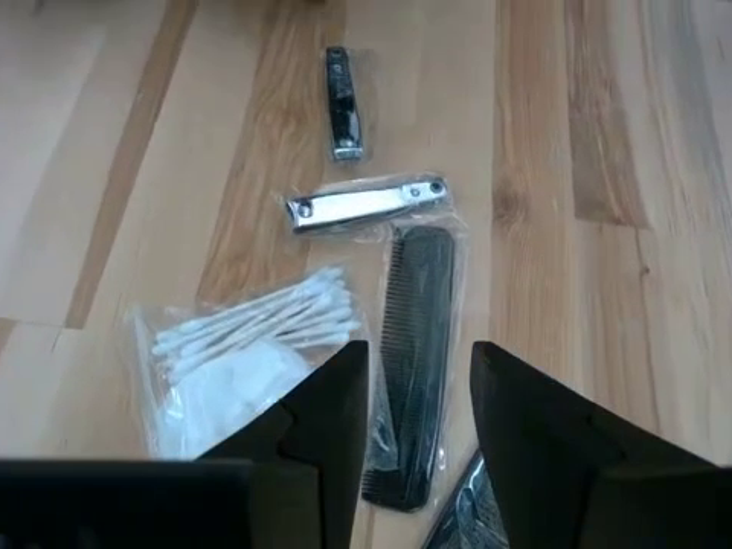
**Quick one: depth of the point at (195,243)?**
9.2 inches

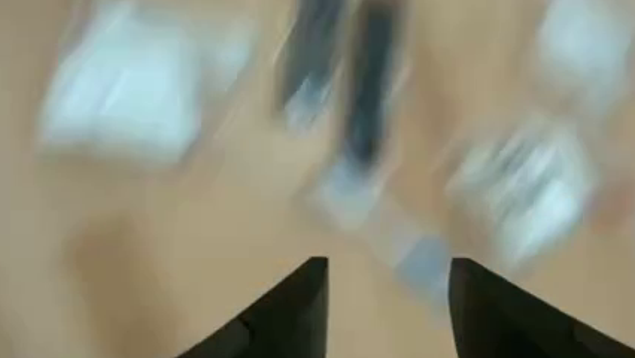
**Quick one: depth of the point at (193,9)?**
11.0 inches

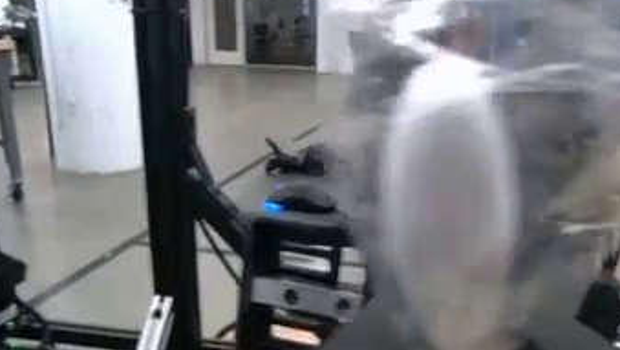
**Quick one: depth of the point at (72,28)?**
158.8 inches

